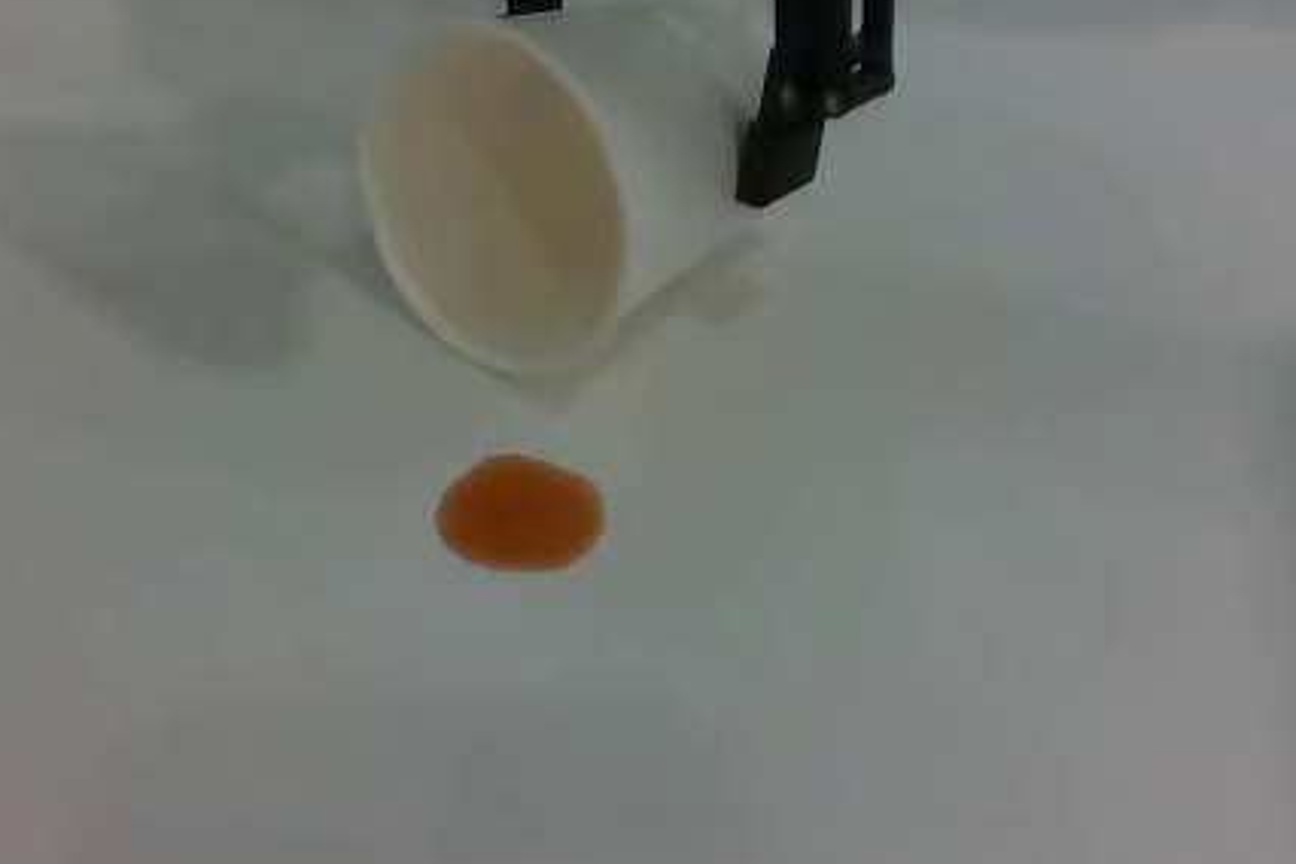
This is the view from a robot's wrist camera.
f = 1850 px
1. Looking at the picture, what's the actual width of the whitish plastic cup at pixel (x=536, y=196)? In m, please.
0.078
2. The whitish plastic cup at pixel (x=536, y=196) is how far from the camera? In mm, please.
383
